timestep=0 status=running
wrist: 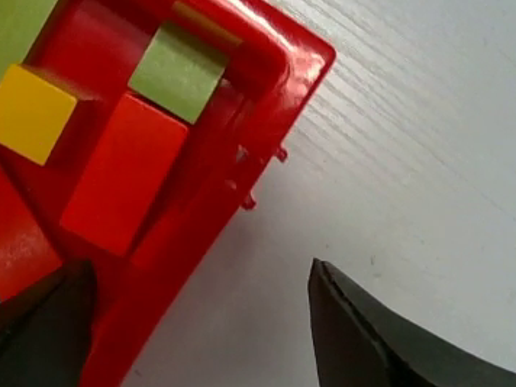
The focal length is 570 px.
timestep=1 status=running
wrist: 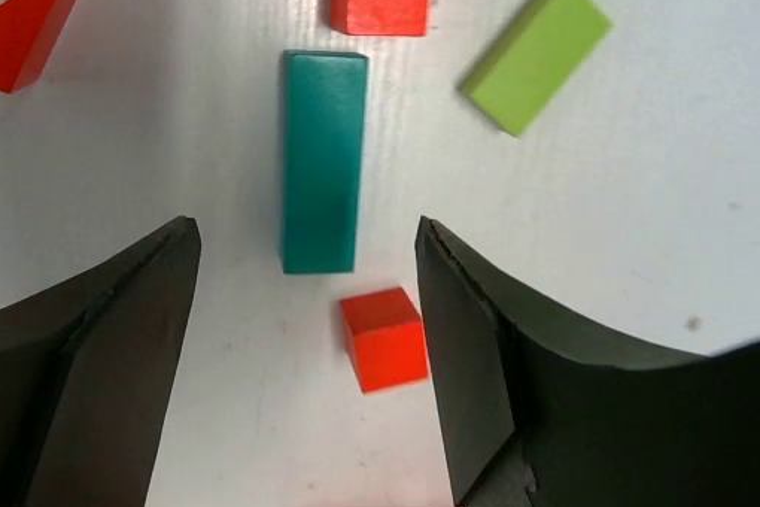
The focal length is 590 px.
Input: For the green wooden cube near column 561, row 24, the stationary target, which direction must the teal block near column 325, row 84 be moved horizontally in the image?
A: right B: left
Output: A
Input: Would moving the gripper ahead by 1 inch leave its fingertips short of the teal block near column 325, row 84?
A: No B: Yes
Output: B
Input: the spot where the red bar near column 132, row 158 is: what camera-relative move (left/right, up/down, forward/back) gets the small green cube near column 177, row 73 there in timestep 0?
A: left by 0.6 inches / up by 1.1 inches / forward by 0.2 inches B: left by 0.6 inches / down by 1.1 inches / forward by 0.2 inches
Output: B
